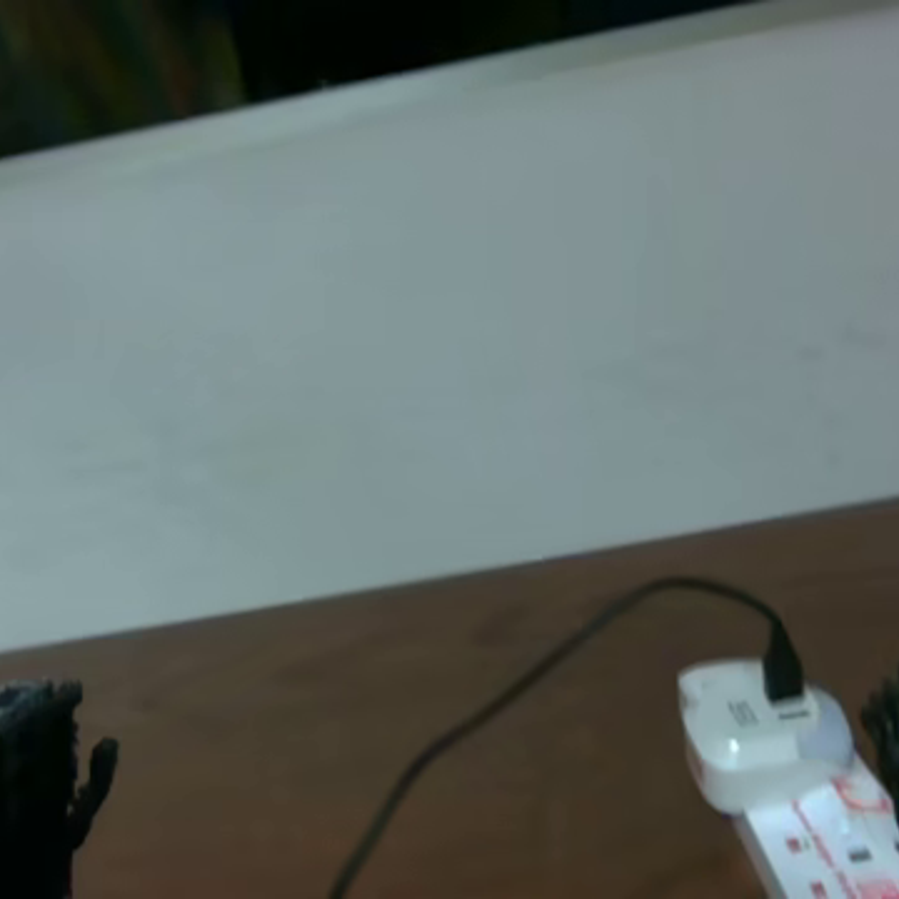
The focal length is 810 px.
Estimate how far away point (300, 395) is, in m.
0.609
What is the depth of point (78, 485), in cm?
62.8
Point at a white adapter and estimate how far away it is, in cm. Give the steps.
Pixel: (770, 747)
Opposite edges: (688, 745), (842, 714)
Apparent size = sqrt((842 - 688)^2 + (745 - 714)^2) = 157 px
True size: about 6.9 cm
Depth = focal length * true size / apparent size = 810 * 6.9 / 157 = 35.6 cm
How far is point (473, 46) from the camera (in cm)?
60.2
